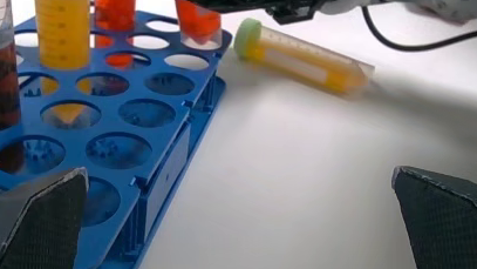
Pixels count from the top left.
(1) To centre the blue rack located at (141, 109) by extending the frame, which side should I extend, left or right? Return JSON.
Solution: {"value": "left"}
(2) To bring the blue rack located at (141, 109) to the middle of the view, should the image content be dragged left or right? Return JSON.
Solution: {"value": "right"}
